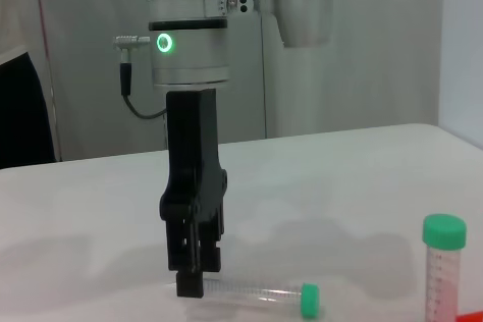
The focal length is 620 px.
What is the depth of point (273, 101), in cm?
207.7
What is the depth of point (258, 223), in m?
0.612
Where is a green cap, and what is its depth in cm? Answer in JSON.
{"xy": [444, 230], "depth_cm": 32.5}
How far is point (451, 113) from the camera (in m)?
0.894
